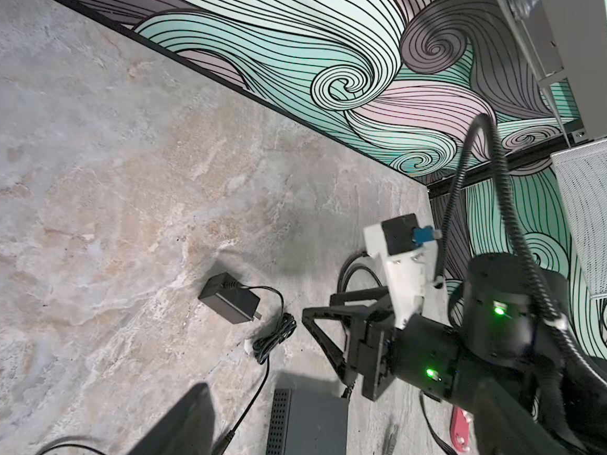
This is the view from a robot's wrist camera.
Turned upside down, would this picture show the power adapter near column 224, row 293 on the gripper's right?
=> yes
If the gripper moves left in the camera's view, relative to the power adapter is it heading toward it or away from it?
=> toward it
